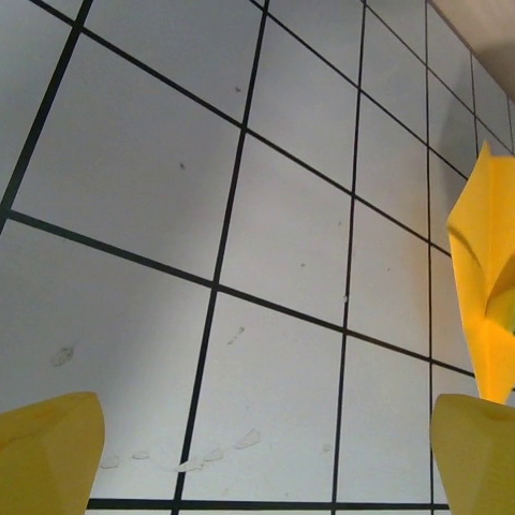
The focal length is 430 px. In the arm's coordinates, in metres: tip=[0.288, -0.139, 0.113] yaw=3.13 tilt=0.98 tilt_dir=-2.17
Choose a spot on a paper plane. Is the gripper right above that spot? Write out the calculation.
Paper plane: pixel (509, 247)
Spot straight below the gripper: (98, 402)
Offset right in the image ≈ 0.246 m
Offset up in the image ≈ 0.101 m
Image right, in the arm's axes = (cos(yaw), sin(yaw)) = (cos(3.13), sin(3.13)) = (-1.000, 0.012)
Image up, in the arm's axes = (-sin(yaw), cos(yaw)) = (-0.012, -1.000)
Move = offset right * image right + offset up * image up = 0.246 * (-1.000, 0.012) + 0.101 * (-0.012, -1.000) = (-0.247, -0.098) m
Goal = tip + move = (0.288, -0.139) + (-0.247, -0.098) = (0.041, -0.237) m
Distance to move = sqrt((-0.247)^2 + (-0.098)^2) = 0.266 m
Lined up (within 0.02 m)? 0.266 >= 0.02, so no
